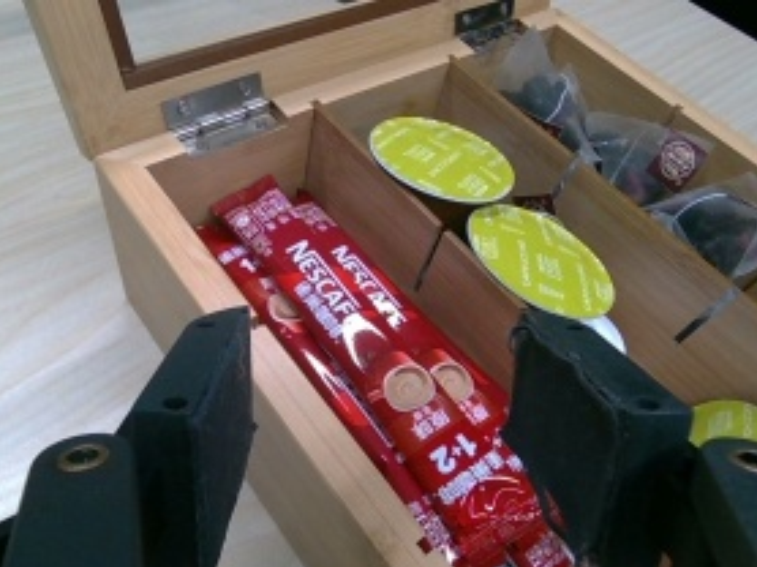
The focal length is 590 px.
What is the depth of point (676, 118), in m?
0.25
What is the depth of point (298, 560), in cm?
19.7
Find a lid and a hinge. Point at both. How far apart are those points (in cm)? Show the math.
Lid: pixel (298, 42), depth ~ 21.2 cm
Hinge: pixel (221, 115), depth ~ 20.4 cm
Difference across the image ~ 3.9 cm
Depth difference = 21.2 - 20.4 = 0.8 cm
Straight-line distance = sqrt(difference across the image**2 + depth difference**2) = sqrt(3.9**2 + 0.8**2) = 4.0 cm
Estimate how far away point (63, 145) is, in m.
0.29
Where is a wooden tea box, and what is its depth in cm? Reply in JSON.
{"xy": [368, 61], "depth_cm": 23.2}
